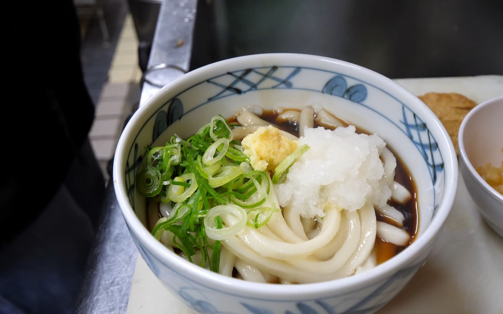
Looking at this photo, what's the depth of the surface at 454,270, in centimetres? Round it.

27

Between the surface at 454,270 and the surface at 220,181, how far is it, in centimetres? Round it.

12

camera to the sliced scallion ring located at 226,228 distance pls
Give it in centimetres. Round it.

22

please estimate depth for the surface at 220,181
Give it in centimetres. Round it.

24

